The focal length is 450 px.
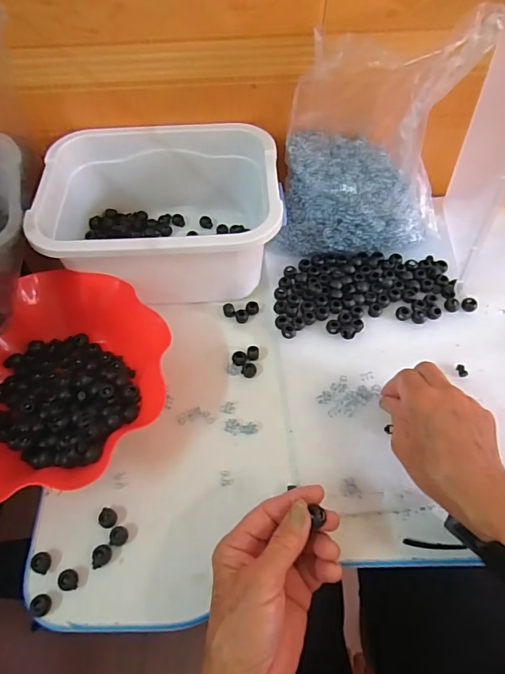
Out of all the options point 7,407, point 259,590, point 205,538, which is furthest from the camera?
point 7,407

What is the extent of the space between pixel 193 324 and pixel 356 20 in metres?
0.345

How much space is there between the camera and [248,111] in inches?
20.02

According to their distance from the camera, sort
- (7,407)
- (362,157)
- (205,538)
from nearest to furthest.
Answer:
1. (205,538)
2. (7,407)
3. (362,157)

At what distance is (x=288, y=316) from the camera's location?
491mm

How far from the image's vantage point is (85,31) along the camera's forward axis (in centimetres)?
42.2

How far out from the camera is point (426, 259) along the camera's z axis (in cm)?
53.7

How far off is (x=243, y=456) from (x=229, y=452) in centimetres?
1.3

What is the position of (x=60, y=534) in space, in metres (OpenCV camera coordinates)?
(-0.168, 0.173, 0.394)

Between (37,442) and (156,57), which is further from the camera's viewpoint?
(156,57)

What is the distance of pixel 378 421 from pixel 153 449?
0.216m

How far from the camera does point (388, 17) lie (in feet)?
1.391

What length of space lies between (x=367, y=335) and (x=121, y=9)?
0.400 metres

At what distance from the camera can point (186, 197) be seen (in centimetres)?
58.4

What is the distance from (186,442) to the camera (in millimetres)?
440

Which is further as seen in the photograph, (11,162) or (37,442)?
(11,162)

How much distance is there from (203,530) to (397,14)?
0.509 m

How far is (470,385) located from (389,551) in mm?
180

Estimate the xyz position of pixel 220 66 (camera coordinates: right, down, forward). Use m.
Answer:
(-0.034, -0.288, 0.469)

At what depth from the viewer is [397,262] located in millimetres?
531

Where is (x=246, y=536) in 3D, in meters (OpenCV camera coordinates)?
(-0.005, 0.146, 0.335)

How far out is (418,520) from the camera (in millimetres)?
399

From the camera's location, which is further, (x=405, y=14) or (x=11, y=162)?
(x=11, y=162)
